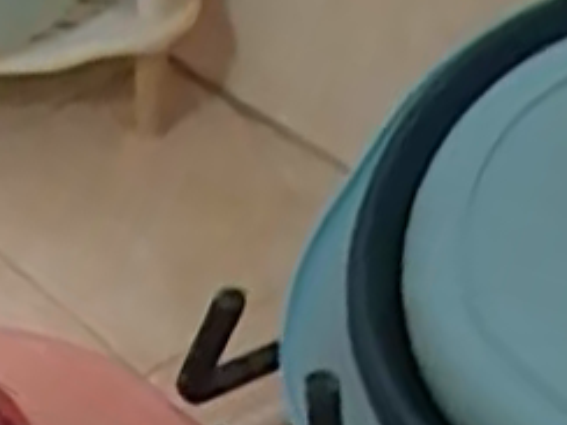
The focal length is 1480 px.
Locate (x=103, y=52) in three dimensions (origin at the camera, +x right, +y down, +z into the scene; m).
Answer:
(-0.143, -0.128, 1.172)

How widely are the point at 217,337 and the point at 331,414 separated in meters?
0.085

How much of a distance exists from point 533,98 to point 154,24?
1.385ft

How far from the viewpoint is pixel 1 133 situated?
123.6cm

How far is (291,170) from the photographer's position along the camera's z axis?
1200mm

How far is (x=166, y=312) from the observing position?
1078mm

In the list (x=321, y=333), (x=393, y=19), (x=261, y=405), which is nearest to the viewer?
(x=321, y=333)

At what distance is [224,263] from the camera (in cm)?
111.1

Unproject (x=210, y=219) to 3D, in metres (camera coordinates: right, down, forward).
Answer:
(-0.056, 0.005, 1.142)

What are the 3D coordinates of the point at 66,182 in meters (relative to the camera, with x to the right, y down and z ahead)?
(-0.177, -0.024, 1.198)

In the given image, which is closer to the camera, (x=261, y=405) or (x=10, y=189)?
(x=261, y=405)

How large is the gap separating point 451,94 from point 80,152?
1.424 feet

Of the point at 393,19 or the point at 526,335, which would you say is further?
the point at 393,19

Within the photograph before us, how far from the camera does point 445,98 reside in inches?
34.28

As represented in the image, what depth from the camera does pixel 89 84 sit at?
1.237m

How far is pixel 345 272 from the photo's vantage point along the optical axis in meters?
0.772

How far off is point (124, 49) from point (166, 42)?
0.117 ft

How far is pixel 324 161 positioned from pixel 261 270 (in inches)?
6.26

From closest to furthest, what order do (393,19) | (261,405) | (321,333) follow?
(321,333) < (261,405) < (393,19)

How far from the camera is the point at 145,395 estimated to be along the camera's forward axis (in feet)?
2.785

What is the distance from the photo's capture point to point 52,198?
1185 millimetres

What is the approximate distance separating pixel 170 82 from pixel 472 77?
1.422 feet

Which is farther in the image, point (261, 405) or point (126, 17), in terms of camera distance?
point (126, 17)
